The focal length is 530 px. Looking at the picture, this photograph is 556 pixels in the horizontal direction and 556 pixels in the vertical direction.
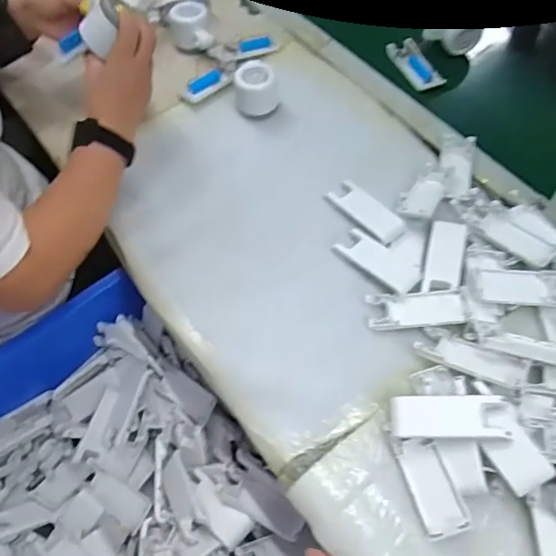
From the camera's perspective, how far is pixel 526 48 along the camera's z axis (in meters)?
1.10

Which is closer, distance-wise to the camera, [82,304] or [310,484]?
[310,484]

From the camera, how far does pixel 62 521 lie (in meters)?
0.60

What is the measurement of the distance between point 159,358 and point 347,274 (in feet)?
0.88

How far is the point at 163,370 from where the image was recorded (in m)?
0.69

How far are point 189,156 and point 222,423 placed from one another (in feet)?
1.09

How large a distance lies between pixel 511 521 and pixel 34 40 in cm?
80.5

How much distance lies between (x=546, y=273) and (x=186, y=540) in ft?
1.61

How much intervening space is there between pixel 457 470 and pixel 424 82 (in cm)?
54.1

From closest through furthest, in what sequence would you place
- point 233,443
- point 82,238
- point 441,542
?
point 441,542
point 82,238
point 233,443

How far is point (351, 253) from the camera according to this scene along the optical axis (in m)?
0.61

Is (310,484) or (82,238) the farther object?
(82,238)

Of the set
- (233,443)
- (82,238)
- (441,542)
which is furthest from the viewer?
(233,443)

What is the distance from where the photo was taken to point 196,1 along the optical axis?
31.54 inches

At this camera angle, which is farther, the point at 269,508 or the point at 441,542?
the point at 269,508

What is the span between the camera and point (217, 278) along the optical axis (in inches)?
25.34

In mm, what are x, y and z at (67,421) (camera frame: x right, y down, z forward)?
(-273, 186, 692)

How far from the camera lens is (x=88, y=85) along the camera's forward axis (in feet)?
2.00

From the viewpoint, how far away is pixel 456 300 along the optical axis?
22.48 inches

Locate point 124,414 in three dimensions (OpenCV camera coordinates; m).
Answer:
(-0.193, 0.173, 0.672)

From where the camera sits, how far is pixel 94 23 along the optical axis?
600 mm

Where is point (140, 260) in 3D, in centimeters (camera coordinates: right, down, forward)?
(-16.0, -2.1, 61.9)

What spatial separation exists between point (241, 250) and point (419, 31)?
18.18 inches
